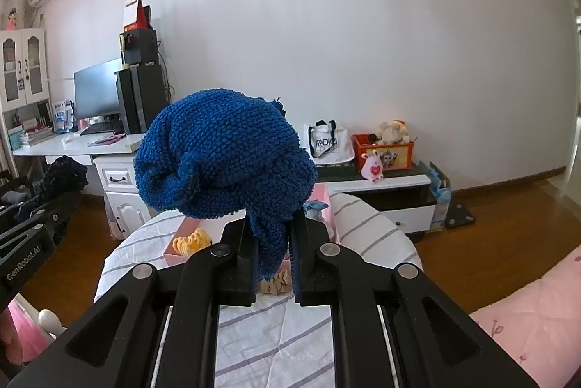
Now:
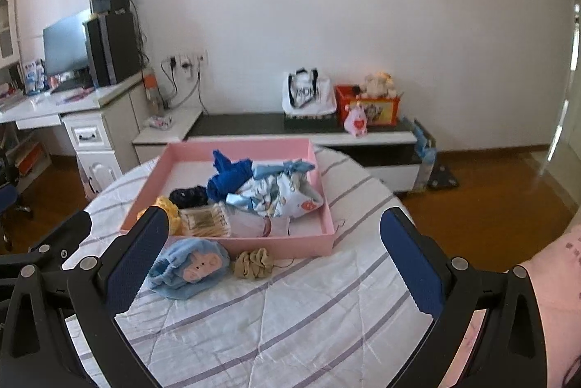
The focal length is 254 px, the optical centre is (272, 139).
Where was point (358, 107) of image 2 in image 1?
[374, 154]
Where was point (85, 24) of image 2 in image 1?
[117, 74]
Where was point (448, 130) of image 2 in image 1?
[463, 169]
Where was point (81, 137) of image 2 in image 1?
[111, 179]
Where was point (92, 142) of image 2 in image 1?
[122, 184]
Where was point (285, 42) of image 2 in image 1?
[304, 95]
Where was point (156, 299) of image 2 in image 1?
hidden
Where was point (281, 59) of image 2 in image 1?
[301, 109]
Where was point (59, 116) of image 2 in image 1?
[91, 156]
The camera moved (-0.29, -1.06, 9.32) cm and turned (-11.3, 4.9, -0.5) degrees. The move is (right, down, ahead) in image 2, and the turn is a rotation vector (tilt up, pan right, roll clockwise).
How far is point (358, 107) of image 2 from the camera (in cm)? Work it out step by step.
Same point in image 1: (374, 154)
Lens distortion: small
Corrected for the turn = (374, 154) rotated by (11.3, -4.9, 0.5) degrees = (350, 105)
Parallax in x = 350 - 358 = -8 px, too small to triangulate
Estimated depth: about 133.7 cm
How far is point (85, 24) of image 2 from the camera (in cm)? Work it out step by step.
Same point in image 1: (117, 74)
Lens distortion: too large to triangulate
Estimated depth: about 103.5 cm
